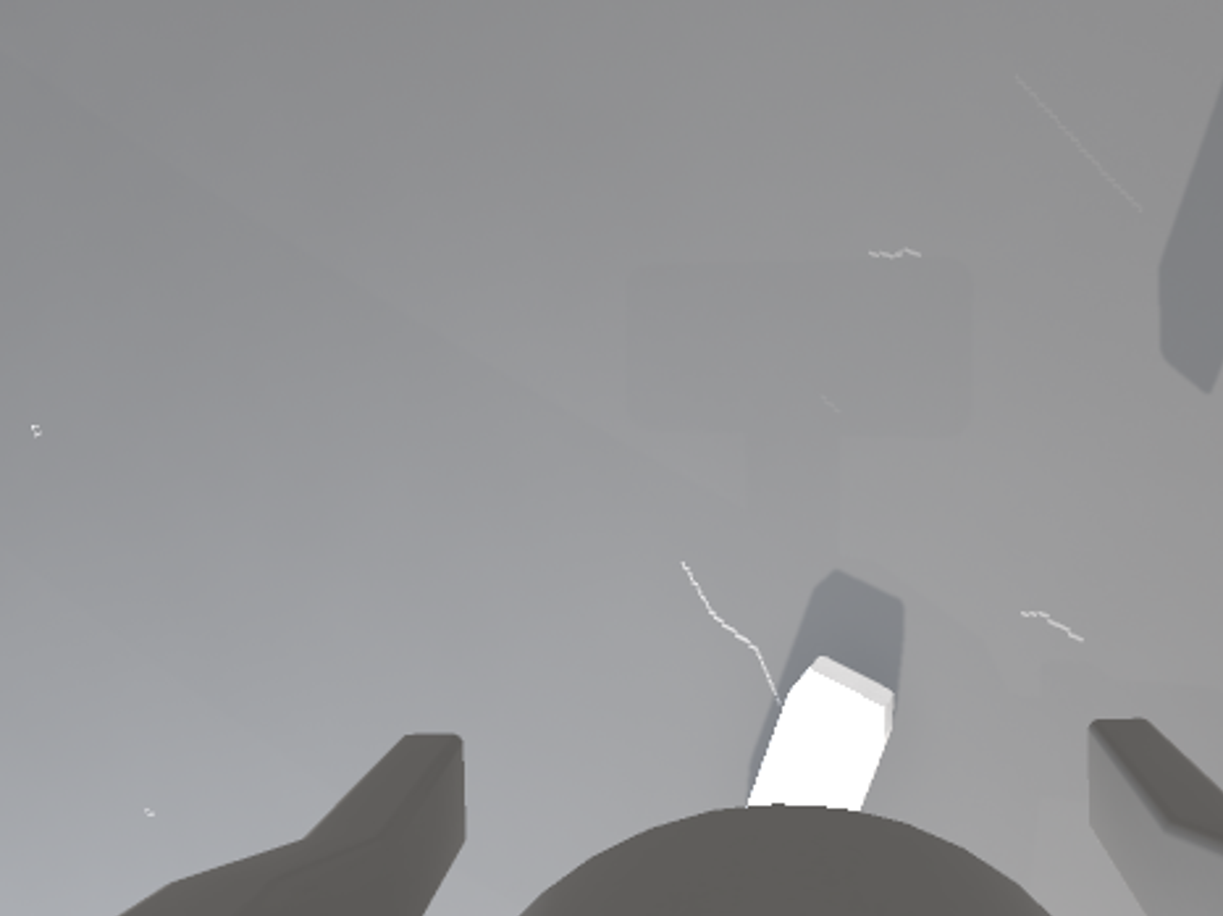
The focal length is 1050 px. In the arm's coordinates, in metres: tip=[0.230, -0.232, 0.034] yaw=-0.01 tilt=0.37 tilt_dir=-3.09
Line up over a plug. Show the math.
Plug: at (825, 741)
Going straight down, the gripper lands at: (869, 663)
Offset right in the image ≈ -0.006 m
Offset up in the image ≈ -0.012 m
Image right, in the arm's axes = (cos(yaw), sin(yaw)) = (cos(-0.01), sin(-0.01)) = (1.000, -0.010)
Image up, in the arm's axes = (-sin(yaw), cos(yaw)) = (0.010, 1.000)
Move = offset right · image right + offset up · image up = -0.006 · (1.000, -0.010) + (-0.012) · (0.010, 1.000) = (-0.006, -0.012) m
New position = tip + move = (0.230, -0.232) + (-0.006, -0.012) = (0.224, -0.244) m
Length of the move = √((-0.006)² + (-0.012)²) = 0.013 m
Lined up before the move (within 0.02 m)? 0.013 < 0.02, so yes
